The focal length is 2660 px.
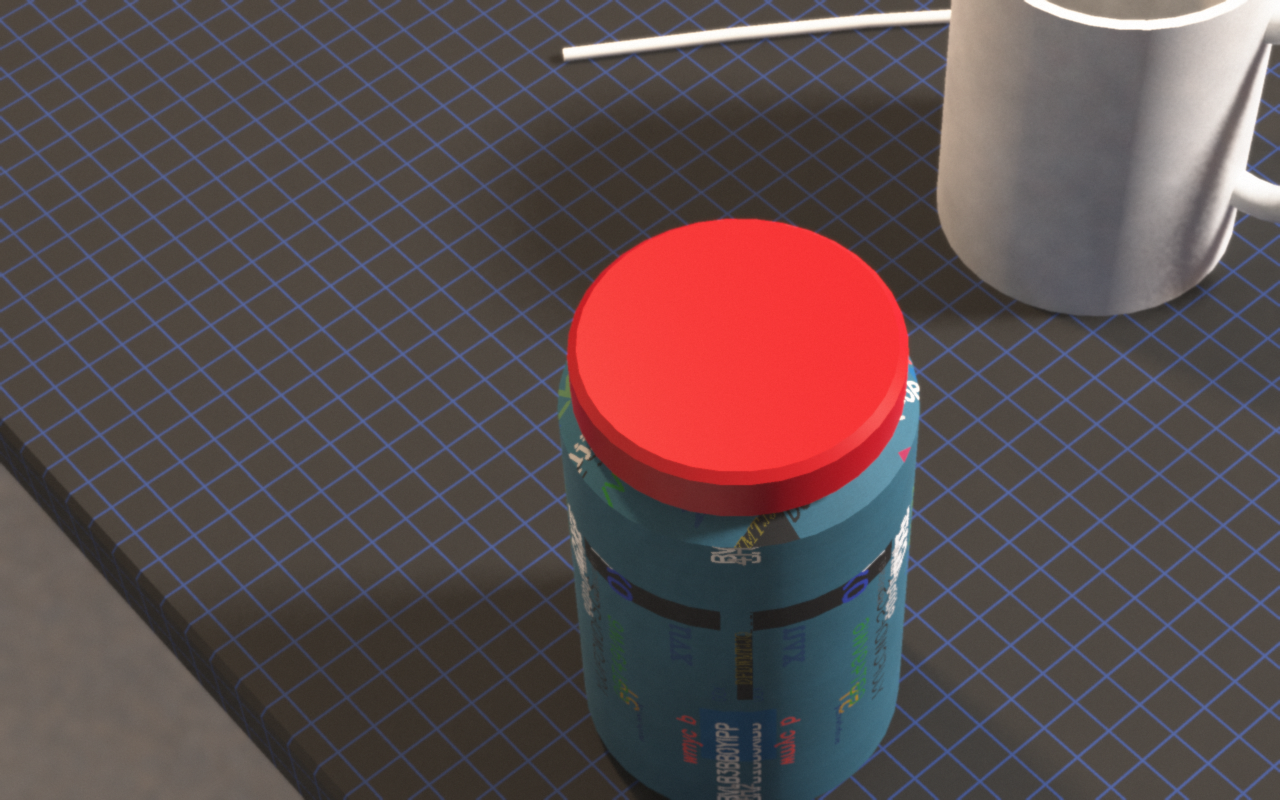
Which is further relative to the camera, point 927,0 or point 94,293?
point 927,0

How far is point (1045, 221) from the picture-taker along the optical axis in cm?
71.6

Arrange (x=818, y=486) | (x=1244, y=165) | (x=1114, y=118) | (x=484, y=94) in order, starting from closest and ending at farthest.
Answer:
(x=818, y=486), (x=1114, y=118), (x=1244, y=165), (x=484, y=94)

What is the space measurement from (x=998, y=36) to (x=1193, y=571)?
5.79 inches

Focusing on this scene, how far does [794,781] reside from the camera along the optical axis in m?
0.64

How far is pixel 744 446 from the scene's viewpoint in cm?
54.5

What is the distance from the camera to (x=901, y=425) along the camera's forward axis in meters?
0.57

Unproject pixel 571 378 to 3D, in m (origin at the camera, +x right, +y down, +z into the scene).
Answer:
(-0.014, -0.005, 0.560)

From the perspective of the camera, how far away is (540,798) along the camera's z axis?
0.66 meters

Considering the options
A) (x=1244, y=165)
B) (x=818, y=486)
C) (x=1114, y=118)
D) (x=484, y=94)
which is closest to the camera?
(x=818, y=486)

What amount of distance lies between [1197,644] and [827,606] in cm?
14.0

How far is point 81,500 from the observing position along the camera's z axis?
71.6cm

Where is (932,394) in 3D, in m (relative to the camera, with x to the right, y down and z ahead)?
(0.080, -0.002, 0.727)

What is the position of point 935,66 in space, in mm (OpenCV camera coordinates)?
(89, -101, 803)

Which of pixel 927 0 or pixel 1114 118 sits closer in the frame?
pixel 1114 118

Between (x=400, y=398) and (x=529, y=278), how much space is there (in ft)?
0.18

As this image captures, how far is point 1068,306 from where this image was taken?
0.74m

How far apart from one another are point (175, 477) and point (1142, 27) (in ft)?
0.92

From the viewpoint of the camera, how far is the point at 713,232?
1.906 feet

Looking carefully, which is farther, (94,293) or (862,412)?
(94,293)

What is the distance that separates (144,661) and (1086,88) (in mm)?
1107

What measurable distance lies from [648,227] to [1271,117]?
18.8cm

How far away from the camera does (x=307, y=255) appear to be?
0.77 m
